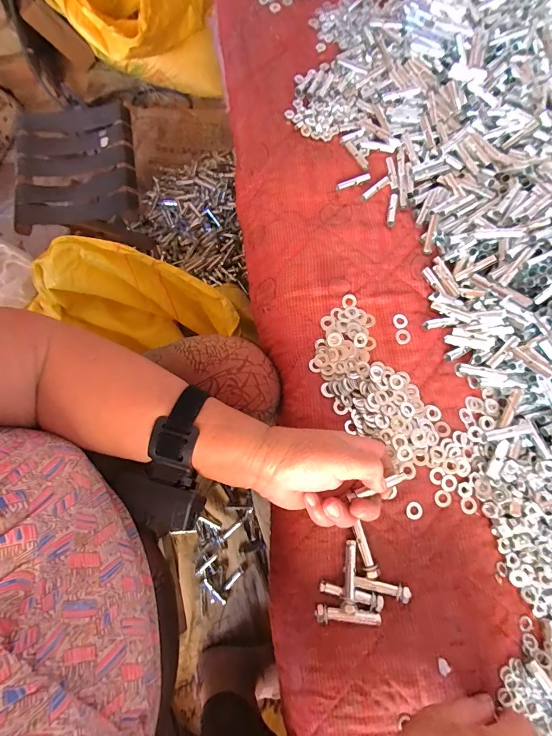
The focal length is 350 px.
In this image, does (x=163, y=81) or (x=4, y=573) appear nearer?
(x=4, y=573)

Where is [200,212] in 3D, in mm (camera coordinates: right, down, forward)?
(-167, -346, 786)

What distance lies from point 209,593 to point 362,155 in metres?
0.753

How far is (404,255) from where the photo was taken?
407 millimetres

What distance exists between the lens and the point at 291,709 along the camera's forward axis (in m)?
0.325

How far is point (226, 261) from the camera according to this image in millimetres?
820

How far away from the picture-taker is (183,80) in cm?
97.7

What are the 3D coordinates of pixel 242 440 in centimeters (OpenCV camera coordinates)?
(-2.7, 5.8, 28.1)

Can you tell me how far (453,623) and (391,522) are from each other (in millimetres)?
90

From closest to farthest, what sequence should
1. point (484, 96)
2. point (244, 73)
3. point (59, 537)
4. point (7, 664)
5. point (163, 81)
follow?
point (7, 664) → point (59, 537) → point (484, 96) → point (244, 73) → point (163, 81)

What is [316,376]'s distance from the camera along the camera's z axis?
37.2 centimetres

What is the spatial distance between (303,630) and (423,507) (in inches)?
6.25

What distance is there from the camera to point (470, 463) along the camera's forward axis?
34.5 centimetres

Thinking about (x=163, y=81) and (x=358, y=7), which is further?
(x=163, y=81)

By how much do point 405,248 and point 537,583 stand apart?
358mm

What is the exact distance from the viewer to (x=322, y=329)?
0.383 m

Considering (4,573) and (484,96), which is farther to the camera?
(484,96)

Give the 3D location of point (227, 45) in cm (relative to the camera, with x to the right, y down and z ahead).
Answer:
(-7.0, -46.6, 51.0)

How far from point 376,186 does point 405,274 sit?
0.123m

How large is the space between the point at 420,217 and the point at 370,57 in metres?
0.238

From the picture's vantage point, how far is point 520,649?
30.8cm

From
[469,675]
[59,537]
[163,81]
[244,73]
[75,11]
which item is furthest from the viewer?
[163,81]

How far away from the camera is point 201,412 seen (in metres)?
0.288
